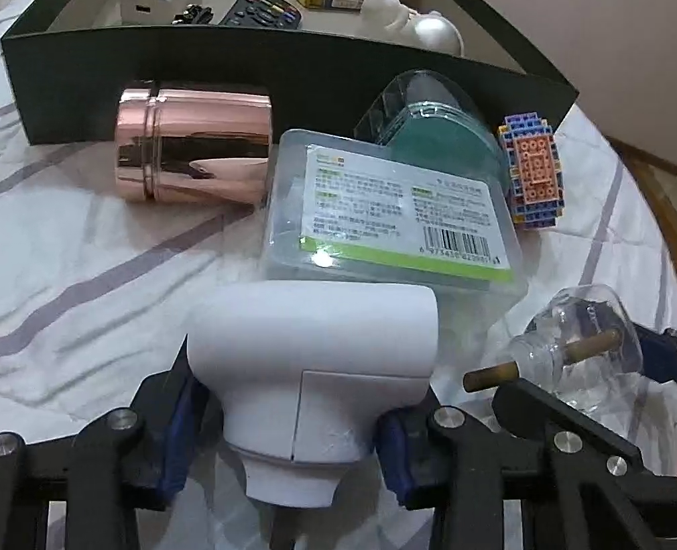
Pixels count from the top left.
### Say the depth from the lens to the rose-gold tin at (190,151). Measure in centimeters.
12.2cm

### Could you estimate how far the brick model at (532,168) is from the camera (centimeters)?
15.4cm

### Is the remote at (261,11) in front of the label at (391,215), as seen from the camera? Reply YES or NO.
NO

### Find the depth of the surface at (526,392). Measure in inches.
4.5in

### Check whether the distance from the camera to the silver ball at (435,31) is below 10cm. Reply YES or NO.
NO

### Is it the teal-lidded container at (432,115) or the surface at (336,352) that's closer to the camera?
the surface at (336,352)

